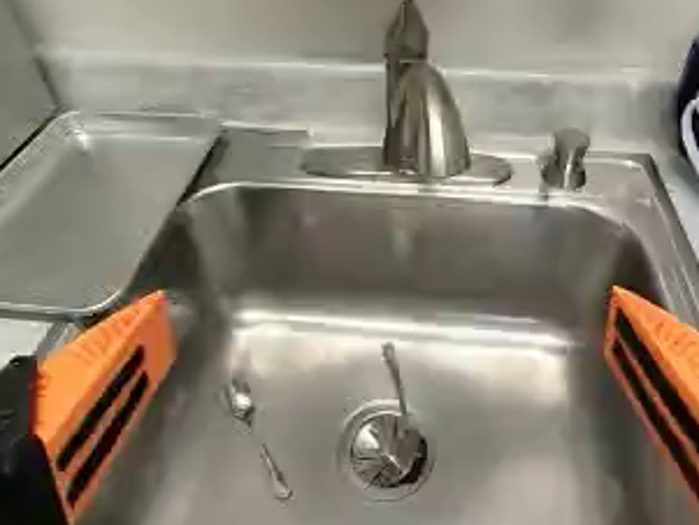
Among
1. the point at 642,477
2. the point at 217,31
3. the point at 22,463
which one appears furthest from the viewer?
the point at 217,31

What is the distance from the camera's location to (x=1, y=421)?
0.123 m

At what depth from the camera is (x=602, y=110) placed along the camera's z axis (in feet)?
2.038

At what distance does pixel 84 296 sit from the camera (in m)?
0.536

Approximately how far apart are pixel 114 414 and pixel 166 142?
599 mm

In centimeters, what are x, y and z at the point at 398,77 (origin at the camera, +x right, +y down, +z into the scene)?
(5.0, -18.9, 53.7)

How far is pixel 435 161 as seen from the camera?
0.391 meters

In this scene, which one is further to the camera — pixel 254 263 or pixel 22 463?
pixel 254 263

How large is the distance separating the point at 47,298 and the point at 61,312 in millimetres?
36

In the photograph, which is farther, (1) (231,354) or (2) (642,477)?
(1) (231,354)

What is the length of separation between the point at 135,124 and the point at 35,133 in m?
0.117

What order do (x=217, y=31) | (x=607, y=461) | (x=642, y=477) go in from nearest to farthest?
1. (x=642, y=477)
2. (x=607, y=461)
3. (x=217, y=31)

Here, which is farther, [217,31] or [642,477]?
[217,31]

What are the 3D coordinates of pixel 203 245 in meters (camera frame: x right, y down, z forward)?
(-0.169, -0.023, 0.649)

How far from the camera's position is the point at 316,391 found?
68.7 centimetres

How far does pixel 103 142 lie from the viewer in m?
0.713

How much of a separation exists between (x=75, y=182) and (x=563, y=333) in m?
0.611

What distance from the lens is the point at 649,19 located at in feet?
1.824

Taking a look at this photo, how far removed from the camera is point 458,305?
27.43 inches

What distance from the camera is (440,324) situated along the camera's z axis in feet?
2.320

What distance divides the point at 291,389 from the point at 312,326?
0.267ft

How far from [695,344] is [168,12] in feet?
2.225

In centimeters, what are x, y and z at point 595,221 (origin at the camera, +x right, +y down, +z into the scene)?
(26.5, -4.4, 57.2)
